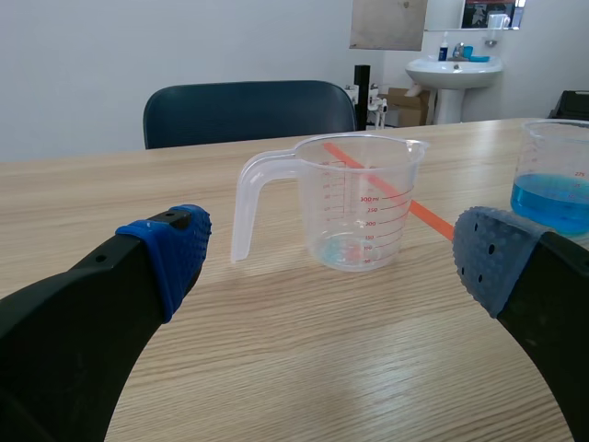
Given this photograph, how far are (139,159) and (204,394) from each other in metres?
0.435

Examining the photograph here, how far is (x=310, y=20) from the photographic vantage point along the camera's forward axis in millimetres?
1827

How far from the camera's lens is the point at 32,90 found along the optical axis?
4.785ft

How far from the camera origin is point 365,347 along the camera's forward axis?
0.675ft

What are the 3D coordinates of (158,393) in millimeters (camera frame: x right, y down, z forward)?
(-69, 83, 179)

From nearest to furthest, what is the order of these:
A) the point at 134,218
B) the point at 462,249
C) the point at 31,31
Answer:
the point at 462,249 → the point at 134,218 → the point at 31,31

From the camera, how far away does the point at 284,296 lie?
247 mm

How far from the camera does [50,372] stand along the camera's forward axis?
0.210 feet

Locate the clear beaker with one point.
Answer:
(354, 202)

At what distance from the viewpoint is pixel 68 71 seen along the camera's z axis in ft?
4.865

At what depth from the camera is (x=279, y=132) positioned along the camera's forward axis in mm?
770

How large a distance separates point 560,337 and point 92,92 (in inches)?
73.04

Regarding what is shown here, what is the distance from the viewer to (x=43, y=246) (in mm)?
309

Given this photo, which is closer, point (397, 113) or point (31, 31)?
point (31, 31)

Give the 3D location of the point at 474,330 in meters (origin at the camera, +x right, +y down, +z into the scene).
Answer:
(0.107, 0.062, 0.217)

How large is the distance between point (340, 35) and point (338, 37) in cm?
1.3

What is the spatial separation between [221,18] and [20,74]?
0.854 m

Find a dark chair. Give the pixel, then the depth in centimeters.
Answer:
(249, 110), 75.0 centimeters

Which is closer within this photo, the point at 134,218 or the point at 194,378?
the point at 194,378
